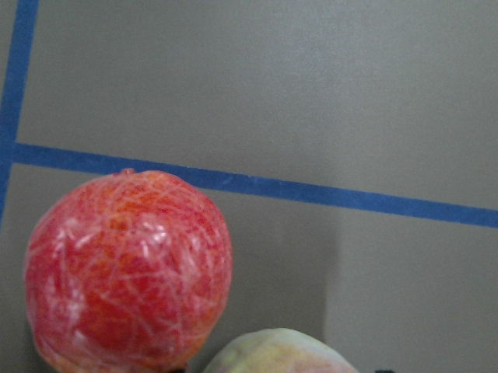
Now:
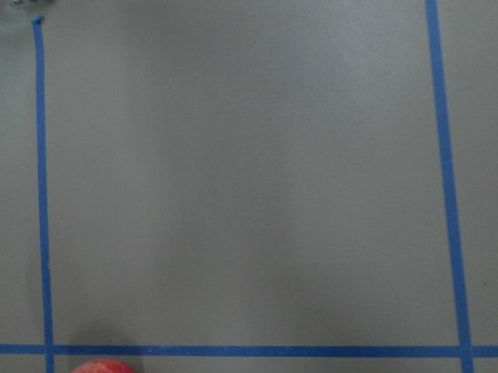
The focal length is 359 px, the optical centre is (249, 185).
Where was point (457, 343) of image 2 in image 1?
out of view
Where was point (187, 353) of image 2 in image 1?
[297, 197]
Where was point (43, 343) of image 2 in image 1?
out of view
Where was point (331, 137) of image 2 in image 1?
out of view
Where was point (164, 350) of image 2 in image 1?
[254, 184]
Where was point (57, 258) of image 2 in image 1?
out of view
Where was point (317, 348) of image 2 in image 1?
out of view
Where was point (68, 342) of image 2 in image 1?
[52, 142]
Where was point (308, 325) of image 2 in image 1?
out of view
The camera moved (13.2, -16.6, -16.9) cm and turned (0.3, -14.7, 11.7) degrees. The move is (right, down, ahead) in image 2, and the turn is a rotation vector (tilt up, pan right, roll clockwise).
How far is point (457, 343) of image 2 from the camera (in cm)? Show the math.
Match in image 1: out of view, so can't triangulate
Depth by eye ≈ 30.9 cm
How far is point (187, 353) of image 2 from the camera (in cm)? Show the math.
Match in image 1: (297, 197)
Lens distortion: small
Without the rotation = (297, 197) rotated by (-0.3, 14.7, -11.7) degrees = (397, 179)
Disparity in x = 397 - 187 = 210 px
Pixels from centre = 397 - 249 = 148 px
Depth = (focal length · move right - pixels from centre · move ahead) / disparity = (359 · 13.2 - 148 · (-16.9)) / 210 = (4738.8 - (-2501.2)) / 210 = 7240 / 210 = 34.5 cm
